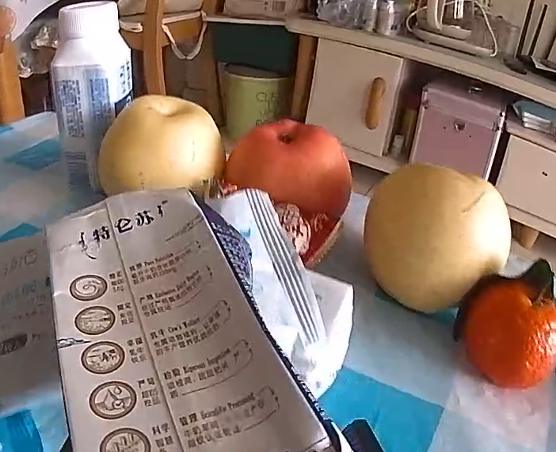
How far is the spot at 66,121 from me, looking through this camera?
30.6 centimeters
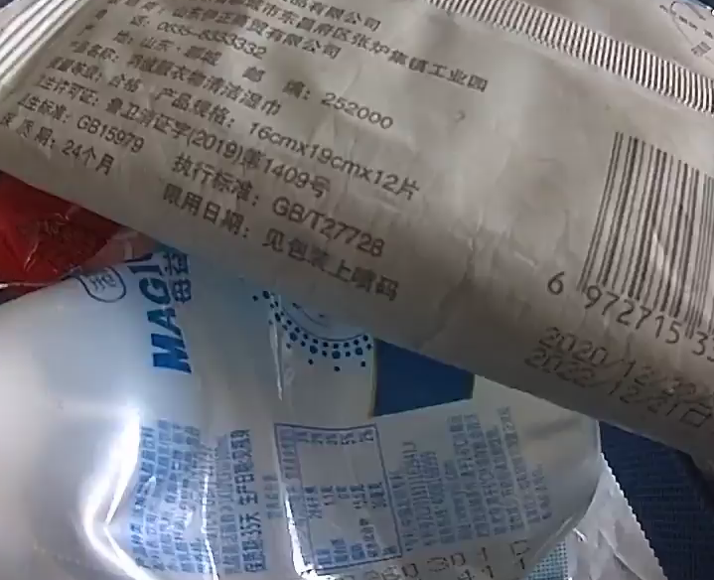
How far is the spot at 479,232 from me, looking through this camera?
6.8 centimeters
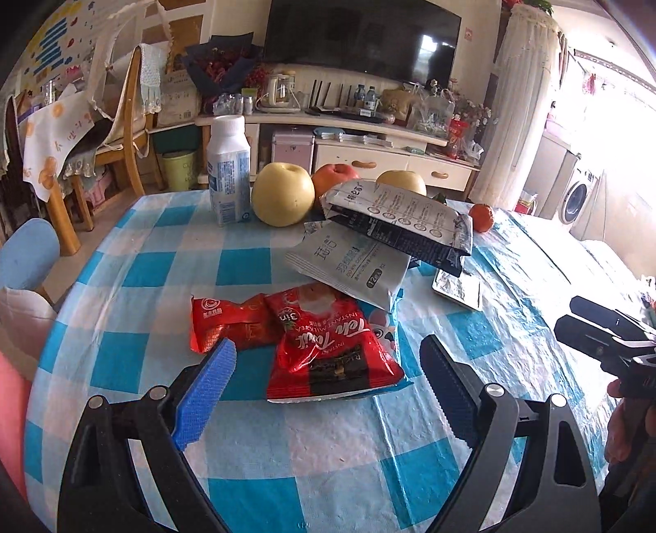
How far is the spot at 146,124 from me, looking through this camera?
95.5 centimeters
